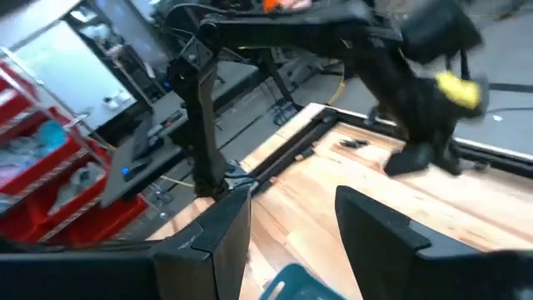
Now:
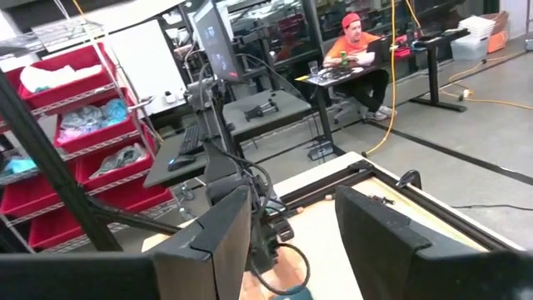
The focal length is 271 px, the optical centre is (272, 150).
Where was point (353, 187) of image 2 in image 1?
[322, 138]
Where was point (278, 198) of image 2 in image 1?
[249, 173]
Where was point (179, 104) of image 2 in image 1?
[125, 108]
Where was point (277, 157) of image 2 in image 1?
[244, 133]
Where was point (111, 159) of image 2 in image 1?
[66, 187]
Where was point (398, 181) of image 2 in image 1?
[365, 119]
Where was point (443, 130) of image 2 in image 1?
hidden
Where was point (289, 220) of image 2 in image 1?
[265, 193]
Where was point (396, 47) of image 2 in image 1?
out of view
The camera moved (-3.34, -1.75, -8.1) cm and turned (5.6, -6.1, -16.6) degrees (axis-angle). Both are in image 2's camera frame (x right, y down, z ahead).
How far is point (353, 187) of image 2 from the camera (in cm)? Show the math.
Same point in image 1: (322, 138)
Lens distortion: small
Corrected for the turn = (322, 138) rotated by (-5.6, 6.1, 16.6) degrees = (350, 184)
Shift in x = 350 - 353 = -3 px, too small to triangulate
Depth by eye ≈ 78.5 cm
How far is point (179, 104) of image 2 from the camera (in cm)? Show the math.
Same point in image 1: (125, 108)
Lens distortion: small
Corrected for the turn = (125, 108) rotated by (-5.6, 6.1, 16.6) degrees = (175, 102)
Shift in x = 175 - 179 = -4 px, too small to triangulate
Depth by eye ≈ 304.6 cm
